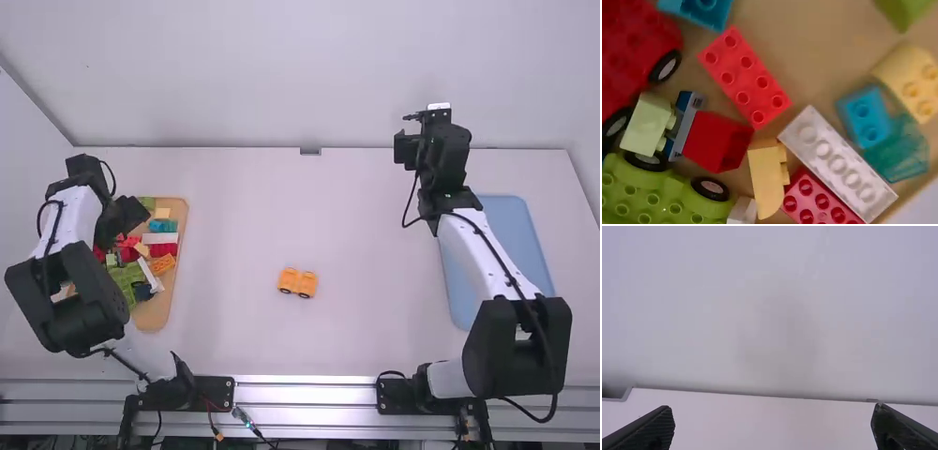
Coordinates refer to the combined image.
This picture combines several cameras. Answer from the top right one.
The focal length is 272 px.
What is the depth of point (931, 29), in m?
0.20
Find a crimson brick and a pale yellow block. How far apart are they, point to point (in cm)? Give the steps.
Crimson brick: pixel (822, 211), depth ≈ 19.7 cm
Pale yellow block: pixel (914, 80), depth ≈ 18.2 cm
Gap in the image plane ≈ 11.0 cm
Depth gap = 19.7 − 18.2 = 1.5 cm
Distance = √(gap in the image plane² + depth gap²) = √(11.0² + 1.5²) = 11.1 cm
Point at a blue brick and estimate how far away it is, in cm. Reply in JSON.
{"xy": [863, 115], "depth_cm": 17.4}
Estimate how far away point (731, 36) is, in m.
0.17
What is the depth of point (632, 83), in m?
0.16
